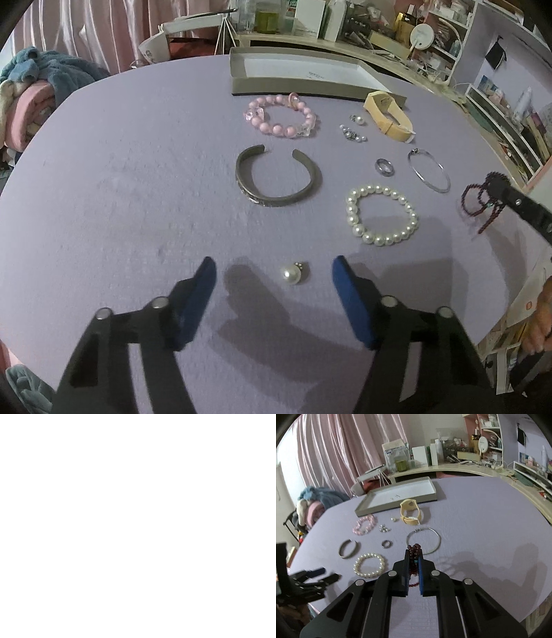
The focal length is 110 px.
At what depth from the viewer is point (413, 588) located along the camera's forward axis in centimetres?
15.2

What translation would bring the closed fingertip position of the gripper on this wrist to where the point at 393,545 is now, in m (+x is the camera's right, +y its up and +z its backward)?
(-0.045, -0.006, -0.100)

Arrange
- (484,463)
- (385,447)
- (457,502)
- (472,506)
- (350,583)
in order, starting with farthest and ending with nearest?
(385,447)
(484,463)
(457,502)
(472,506)
(350,583)

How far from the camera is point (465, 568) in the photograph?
0.512ft

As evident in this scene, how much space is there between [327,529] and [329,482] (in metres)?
1.152

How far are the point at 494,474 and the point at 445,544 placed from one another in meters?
0.644

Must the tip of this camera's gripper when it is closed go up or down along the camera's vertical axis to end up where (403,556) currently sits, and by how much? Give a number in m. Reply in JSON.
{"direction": "down", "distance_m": 0.023}

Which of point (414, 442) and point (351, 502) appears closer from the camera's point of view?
point (351, 502)

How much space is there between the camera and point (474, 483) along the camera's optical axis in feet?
1.248

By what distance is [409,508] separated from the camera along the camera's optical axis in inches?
11.98

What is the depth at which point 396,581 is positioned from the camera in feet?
0.224

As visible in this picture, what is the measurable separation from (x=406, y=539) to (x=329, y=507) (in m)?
1.091

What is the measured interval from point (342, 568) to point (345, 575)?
2.6cm

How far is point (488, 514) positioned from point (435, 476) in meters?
0.681

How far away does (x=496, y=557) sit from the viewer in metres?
0.150

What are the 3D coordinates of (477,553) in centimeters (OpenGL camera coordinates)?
(12.1, -5.1, -16.9)

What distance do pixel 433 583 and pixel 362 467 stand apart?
129.9 cm

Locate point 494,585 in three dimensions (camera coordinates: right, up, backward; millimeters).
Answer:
(133, -98, -115)

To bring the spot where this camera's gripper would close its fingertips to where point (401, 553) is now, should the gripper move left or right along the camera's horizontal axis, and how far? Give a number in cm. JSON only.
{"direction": "left", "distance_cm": 2.6}

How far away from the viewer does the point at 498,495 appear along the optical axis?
286 mm

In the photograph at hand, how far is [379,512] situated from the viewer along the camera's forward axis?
350 mm

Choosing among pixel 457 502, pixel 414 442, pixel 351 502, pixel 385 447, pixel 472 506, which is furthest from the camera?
pixel 414 442

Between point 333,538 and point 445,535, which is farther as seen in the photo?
point 333,538

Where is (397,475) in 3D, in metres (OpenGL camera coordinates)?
(-0.125, 0.382, -0.742)

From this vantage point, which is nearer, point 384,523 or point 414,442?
point 384,523

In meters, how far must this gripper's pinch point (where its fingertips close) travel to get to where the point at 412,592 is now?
0.072

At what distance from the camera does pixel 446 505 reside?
0.297 m
